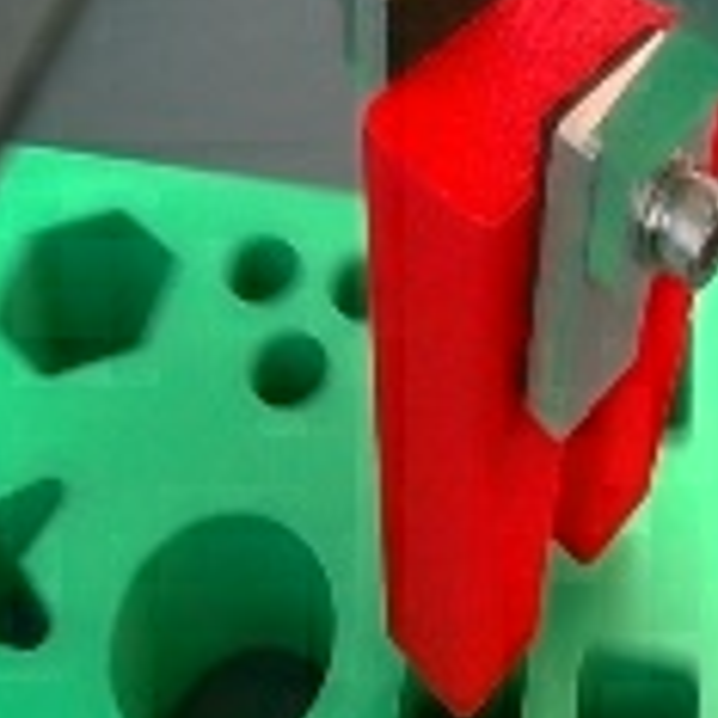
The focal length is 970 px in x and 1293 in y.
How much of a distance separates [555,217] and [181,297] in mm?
188

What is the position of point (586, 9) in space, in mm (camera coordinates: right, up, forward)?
(32, 36, 136)

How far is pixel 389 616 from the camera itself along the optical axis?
0.192 meters

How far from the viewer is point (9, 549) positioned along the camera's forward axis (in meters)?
0.262

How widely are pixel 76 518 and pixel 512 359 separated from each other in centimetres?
15.0

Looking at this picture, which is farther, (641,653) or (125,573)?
(125,573)

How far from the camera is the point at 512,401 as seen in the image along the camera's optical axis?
5.46 inches

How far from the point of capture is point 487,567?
0.159 metres

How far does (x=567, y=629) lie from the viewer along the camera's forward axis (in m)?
0.220

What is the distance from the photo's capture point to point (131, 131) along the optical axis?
1.362ft

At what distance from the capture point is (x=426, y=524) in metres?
0.161

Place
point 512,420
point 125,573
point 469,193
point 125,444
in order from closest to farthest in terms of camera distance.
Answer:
point 469,193 → point 512,420 → point 125,573 → point 125,444

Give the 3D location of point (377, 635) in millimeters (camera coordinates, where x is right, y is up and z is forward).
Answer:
(5, -49, 223)

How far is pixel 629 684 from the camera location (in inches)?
8.73

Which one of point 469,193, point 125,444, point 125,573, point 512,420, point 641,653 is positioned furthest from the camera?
point 125,444

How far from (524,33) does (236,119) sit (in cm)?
29.4

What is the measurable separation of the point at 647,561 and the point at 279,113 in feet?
0.794

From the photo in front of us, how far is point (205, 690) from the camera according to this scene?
0.898 feet

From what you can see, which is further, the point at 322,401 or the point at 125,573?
the point at 322,401

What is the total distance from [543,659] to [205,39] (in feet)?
0.982

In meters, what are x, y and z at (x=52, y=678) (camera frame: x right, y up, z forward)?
(-0.071, -0.056, 0.224)

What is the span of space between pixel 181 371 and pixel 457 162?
0.164 metres

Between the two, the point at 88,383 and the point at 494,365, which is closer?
the point at 494,365
